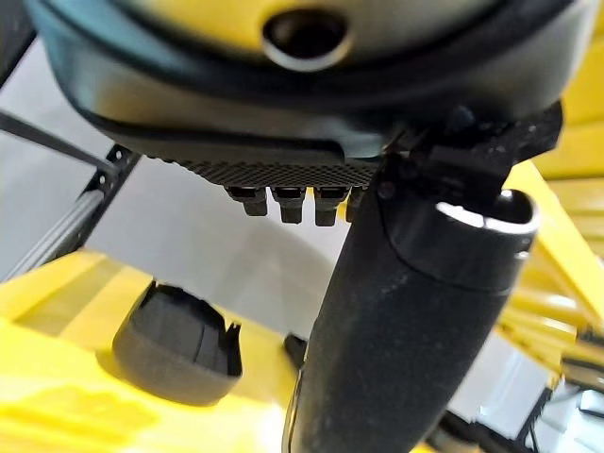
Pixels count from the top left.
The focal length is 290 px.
measured distance the spot at pixel (69, 217) to the spot at pixel (154, 59) (millimetres): 644
measured depth of the spot at pixel (154, 59) (millimetres): 47
viewer distance to the spot at pixel (361, 352) (millimetres): 78
distance from camera to the spot at pixel (487, 189) (millimetres): 63
distance camera to the spot at pixel (69, 217) (millimetres): 529
